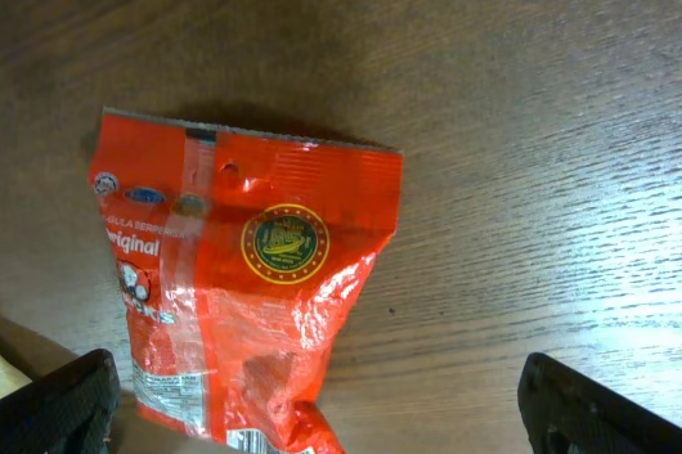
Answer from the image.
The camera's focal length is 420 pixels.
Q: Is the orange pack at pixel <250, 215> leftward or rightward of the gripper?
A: left
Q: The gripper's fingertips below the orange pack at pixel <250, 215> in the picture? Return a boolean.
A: true
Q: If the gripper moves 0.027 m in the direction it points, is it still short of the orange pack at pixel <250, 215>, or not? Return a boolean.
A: true
